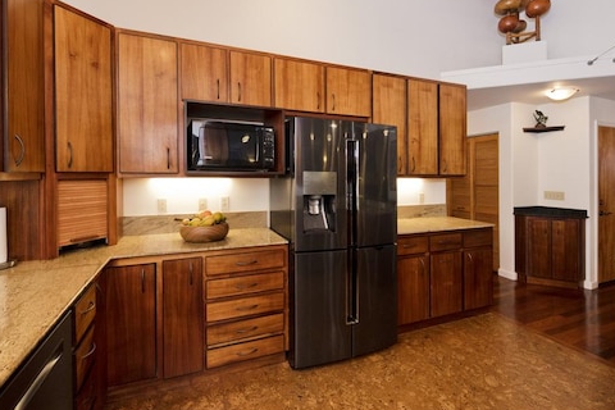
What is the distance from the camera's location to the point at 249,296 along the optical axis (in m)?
2.55

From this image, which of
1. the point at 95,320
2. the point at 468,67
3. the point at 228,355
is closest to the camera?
the point at 95,320

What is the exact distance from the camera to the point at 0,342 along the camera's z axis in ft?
3.68

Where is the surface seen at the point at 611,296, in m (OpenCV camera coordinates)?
(3.65, 1.10, 3.84)

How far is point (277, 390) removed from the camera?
2364mm

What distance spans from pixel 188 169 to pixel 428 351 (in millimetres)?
2358

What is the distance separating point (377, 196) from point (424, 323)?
1392mm

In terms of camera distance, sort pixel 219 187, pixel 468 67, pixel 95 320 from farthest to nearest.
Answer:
pixel 468 67 → pixel 219 187 → pixel 95 320

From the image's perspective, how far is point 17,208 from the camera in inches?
85.4

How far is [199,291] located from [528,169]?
14.6 ft

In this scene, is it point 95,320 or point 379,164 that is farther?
point 379,164

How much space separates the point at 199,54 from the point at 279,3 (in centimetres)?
107

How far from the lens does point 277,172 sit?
287 cm

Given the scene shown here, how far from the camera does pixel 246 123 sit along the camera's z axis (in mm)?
2741

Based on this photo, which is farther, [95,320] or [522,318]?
[522,318]

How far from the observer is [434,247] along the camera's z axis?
3.14m

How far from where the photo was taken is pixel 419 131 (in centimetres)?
348

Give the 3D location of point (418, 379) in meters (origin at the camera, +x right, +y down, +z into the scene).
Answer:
(0.79, 1.23, 2.39)

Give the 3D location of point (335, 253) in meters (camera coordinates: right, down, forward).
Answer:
(0.22, 0.36, 2.63)

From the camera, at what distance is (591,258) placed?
4.12 metres

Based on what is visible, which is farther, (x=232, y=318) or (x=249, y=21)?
(x=249, y=21)

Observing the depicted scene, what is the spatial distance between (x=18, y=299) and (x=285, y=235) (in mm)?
1584

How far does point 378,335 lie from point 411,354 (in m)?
0.31
